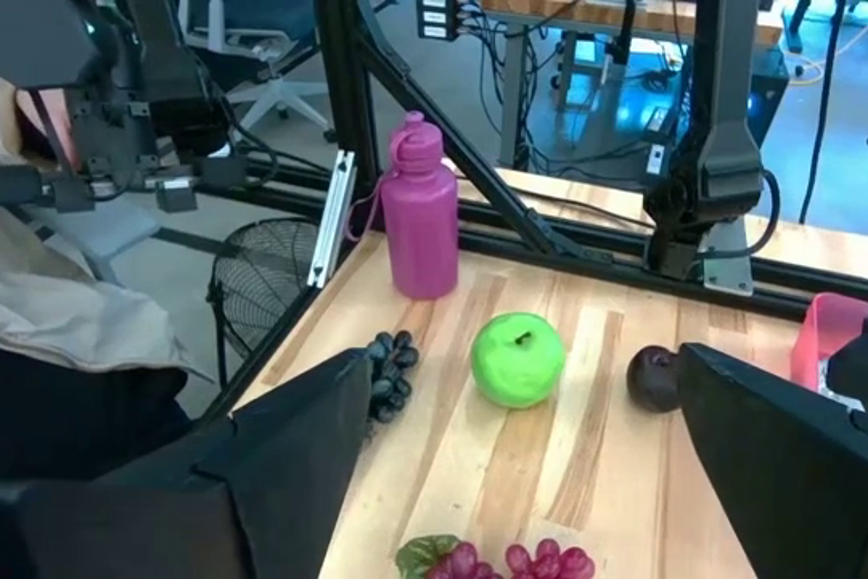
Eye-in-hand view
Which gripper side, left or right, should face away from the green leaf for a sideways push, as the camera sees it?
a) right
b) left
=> a) right
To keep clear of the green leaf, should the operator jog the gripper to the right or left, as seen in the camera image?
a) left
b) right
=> b) right
